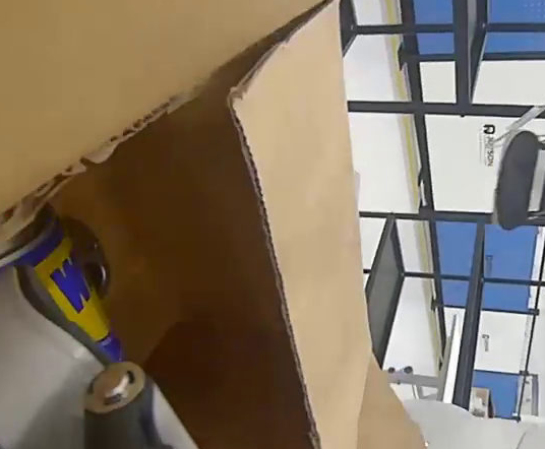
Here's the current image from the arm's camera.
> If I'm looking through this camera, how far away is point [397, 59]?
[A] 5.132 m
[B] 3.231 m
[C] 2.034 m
B
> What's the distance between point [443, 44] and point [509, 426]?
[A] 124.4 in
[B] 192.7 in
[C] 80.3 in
A
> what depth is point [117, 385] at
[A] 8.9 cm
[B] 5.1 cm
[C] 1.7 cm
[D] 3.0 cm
A
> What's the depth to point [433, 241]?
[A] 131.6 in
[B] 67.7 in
A
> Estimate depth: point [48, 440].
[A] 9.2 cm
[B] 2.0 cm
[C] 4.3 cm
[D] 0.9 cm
A
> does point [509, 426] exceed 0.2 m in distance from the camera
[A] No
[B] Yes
B
